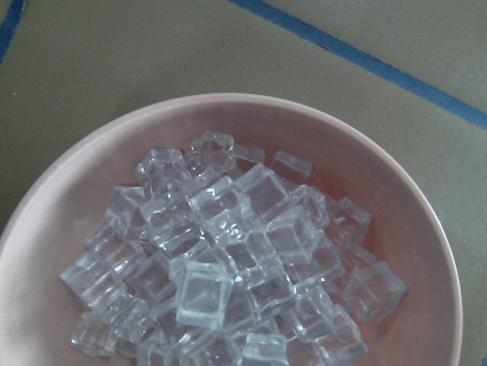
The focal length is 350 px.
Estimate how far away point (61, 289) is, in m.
0.18
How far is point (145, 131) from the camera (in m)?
0.16
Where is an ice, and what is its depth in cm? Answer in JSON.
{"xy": [90, 277], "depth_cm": 18.7}
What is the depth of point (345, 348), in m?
0.19
